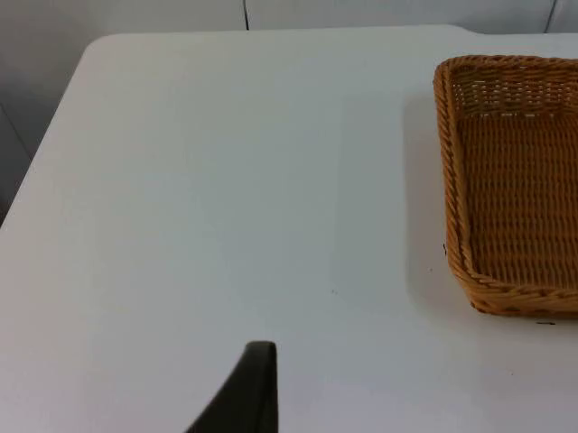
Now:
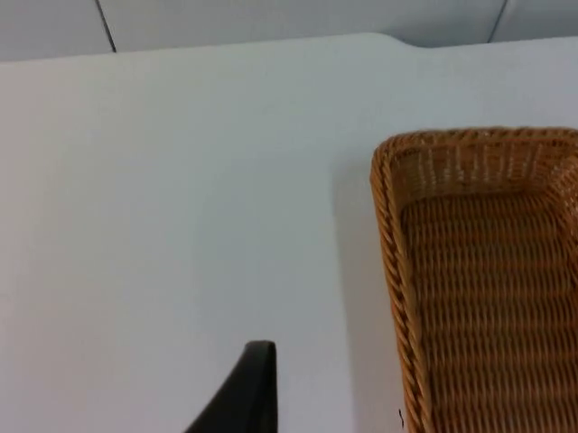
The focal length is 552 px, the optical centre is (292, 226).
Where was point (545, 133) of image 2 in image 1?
[574, 61]
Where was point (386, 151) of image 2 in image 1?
[446, 65]
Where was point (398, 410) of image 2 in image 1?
[442, 245]
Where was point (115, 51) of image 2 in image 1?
[248, 29]
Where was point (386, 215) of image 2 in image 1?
[443, 99]
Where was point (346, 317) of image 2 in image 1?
[407, 185]
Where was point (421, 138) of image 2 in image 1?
[474, 59]
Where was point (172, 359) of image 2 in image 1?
[272, 198]
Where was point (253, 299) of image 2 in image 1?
[336, 169]
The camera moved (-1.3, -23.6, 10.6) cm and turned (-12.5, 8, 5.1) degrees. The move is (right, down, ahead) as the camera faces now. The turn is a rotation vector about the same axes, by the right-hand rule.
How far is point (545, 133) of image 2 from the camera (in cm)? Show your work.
In image 1: (574, 61)
Lens distortion: small
With the camera's turn undone = (574, 61) rotated by (12.5, -8, -5.1) degrees = (483, -90)
Shift in y = -90 - 133 = -223 px
Pixels from centre = -90 - 226 = -316 px
Depth = (focal length × move down - pixels from centre × move ahead) / shift = (552 × (-23.6) - (-316) × 10.6) / (-223) = (-13027.2 - (-3349.6)) / (-223) = -9677.6 / (-223) = 43.4 cm
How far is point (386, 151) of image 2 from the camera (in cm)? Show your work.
In image 1: (446, 65)
Lens distortion: small
With the camera's turn undone = (446, 65) rotated by (12.5, -8, -5.1) degrees = (355, -81)
Shift in y = -81 - 151 = -232 px
Pixels from centre = -81 - 226 = -307 px
Depth = (focal length × move down - pixels from centre × move ahead) / shift = (552 × (-23.6) - (-307) × 10.6) / (-232) = (-13027.2 - (-3254.2)) / (-232) = -9773 / (-232) = 42.1 cm
